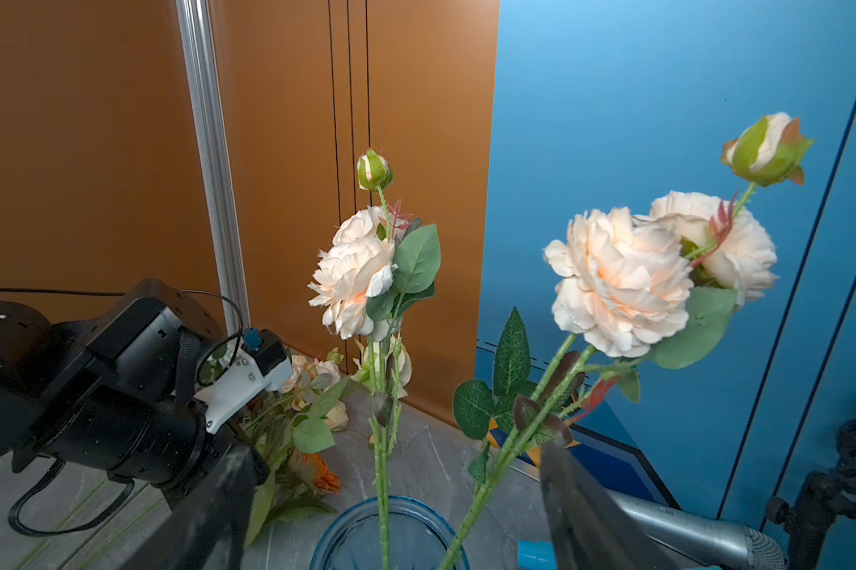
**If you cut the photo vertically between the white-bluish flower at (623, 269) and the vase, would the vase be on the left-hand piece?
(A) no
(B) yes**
B

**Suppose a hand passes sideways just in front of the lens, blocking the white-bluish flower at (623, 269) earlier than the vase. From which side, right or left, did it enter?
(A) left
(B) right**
B

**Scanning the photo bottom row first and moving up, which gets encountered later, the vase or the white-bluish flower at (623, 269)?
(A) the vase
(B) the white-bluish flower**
B

